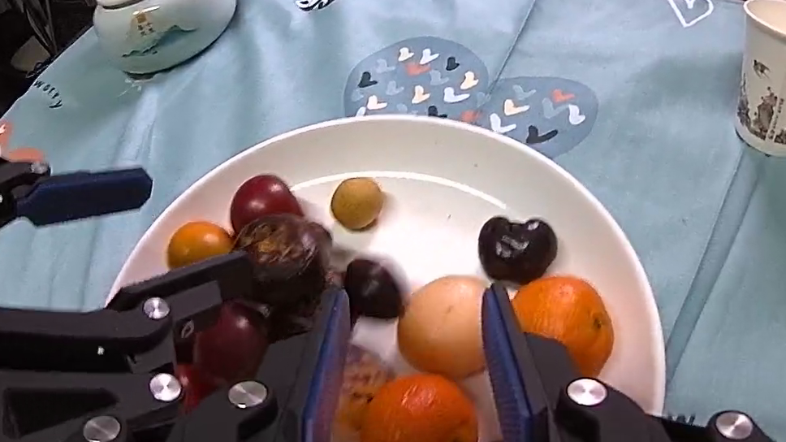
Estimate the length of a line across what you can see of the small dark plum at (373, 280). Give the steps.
True span ≈ 2.8 cm
Edge pixels: (373, 258), (373, 319)
Span in pixels = 319 - 258 = 61 px
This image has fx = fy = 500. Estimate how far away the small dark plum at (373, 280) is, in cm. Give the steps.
Distance from the camera = focal length × true span / span in pixels = 500 × 2.8 / 61 = 23.0 cm
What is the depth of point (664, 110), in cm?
29.1
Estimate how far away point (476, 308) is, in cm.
19.2
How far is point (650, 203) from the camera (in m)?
0.251
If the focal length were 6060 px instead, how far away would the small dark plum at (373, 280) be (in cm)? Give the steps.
Distance from the camera = focal length × true span / span in pixels = 6060 × 2.8 / 61 = 278.2 cm
